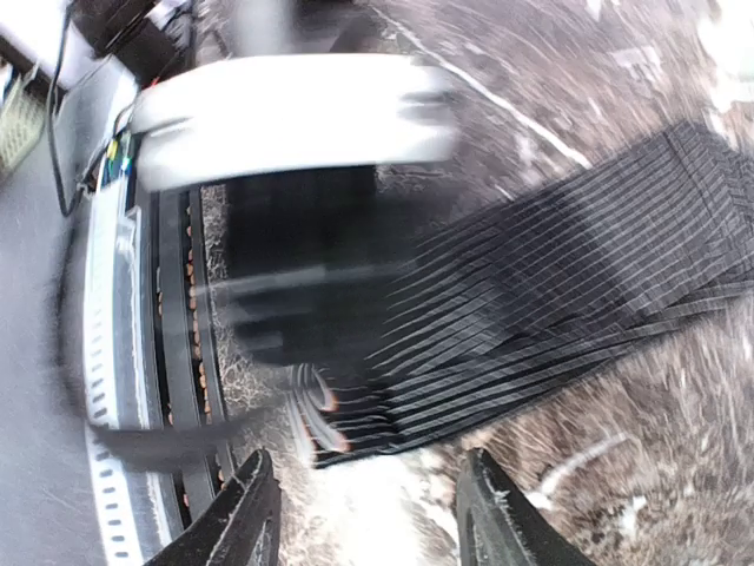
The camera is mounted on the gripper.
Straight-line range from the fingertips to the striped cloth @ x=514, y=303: 105 millimetres.
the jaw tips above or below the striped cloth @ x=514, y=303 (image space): Below.
